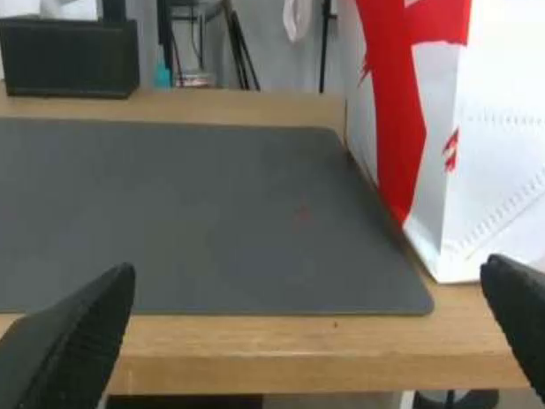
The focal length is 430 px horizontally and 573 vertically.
Of the point at (330, 291) and the point at (182, 354), which one is farther from the camera? Reply in plain English.
=> The point at (330, 291), I'd say.
Judge whether the point at (465, 84) lies more than 60 centimetres away from the camera.
=> No.
The point at (99, 156) and the point at (398, 147): which one is nearer to the camera? Reply in plain English.
=> Pretty sure it's the point at (398, 147).
Estimate, in the real 3D scene, the distance from the point at (398, 147) to the point at (465, 84). (Unit: cm) Reply in plain English.
=> Roughly 6.4 centimetres in a straight line.
Which of the two, the point at (279, 41) or the point at (4, 24), is further from the camera? Reply in plain English.
=> The point at (279, 41) lies farther out.
